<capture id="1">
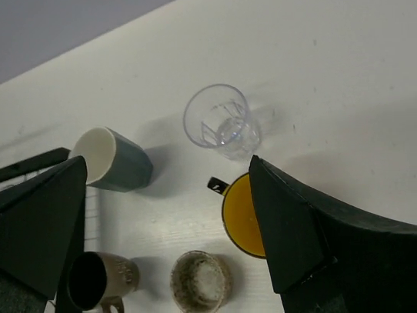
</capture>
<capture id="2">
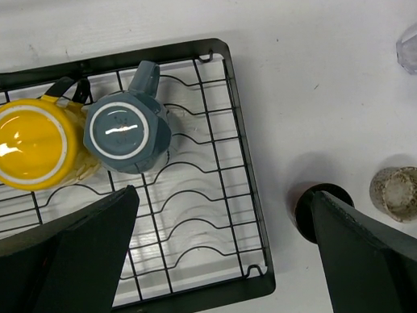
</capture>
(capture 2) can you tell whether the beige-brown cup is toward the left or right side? right
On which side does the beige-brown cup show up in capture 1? left
